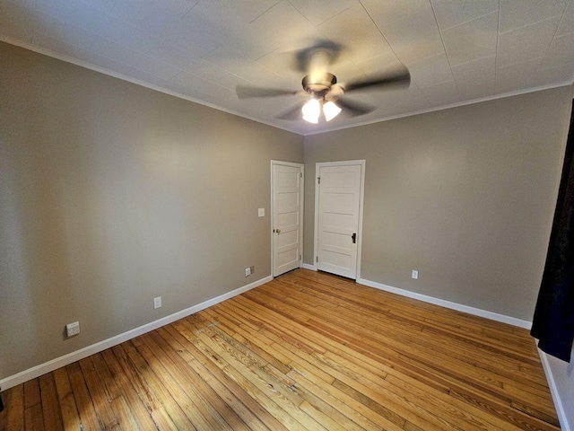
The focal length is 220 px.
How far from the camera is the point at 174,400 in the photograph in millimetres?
1682

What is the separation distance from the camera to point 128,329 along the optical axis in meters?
2.34

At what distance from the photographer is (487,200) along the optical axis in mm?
2654

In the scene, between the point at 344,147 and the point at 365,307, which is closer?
the point at 365,307

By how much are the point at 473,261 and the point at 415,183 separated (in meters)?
1.20

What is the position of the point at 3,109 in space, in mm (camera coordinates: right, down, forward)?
(-2061, -765, 1619)

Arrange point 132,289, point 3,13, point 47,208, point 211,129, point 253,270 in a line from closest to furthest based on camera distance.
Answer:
point 3,13, point 47,208, point 132,289, point 211,129, point 253,270

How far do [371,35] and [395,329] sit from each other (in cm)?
281

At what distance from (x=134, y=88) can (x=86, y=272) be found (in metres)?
1.82

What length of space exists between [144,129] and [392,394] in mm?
3280

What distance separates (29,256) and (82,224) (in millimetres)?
391

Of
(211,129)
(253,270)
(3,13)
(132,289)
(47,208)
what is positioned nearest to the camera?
(3,13)

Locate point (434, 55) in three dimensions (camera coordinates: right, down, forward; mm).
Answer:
(1162, -1261, 1757)

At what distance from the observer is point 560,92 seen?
7.30 ft

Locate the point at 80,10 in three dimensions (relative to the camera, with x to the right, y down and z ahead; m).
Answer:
(-1.25, -1.24, 1.35)

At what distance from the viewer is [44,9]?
1.35m

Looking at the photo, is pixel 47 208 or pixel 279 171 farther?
pixel 279 171

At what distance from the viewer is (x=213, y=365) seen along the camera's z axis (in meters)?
2.02

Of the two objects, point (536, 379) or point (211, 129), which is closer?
point (536, 379)

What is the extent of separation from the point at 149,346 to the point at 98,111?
2293 millimetres

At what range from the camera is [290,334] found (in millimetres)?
2461

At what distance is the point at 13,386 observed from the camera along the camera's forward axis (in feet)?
5.74

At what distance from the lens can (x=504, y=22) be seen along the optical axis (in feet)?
4.61
